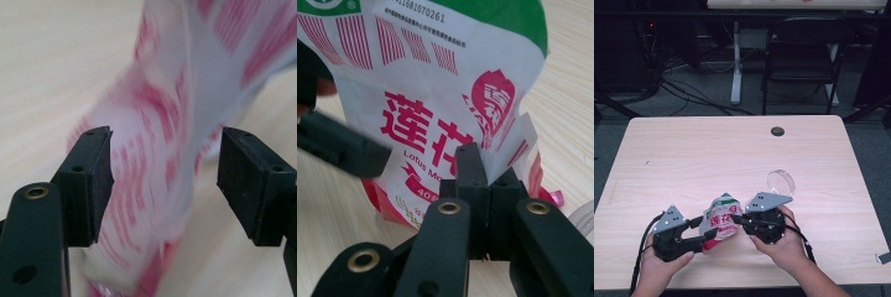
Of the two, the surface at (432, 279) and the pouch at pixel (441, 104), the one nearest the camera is the surface at (432, 279).
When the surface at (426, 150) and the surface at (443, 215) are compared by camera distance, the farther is the surface at (426, 150).
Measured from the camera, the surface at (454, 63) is 3.1 inches away.
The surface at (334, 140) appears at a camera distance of 5.1 inches.
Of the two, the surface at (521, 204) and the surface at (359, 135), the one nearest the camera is the surface at (521, 204).
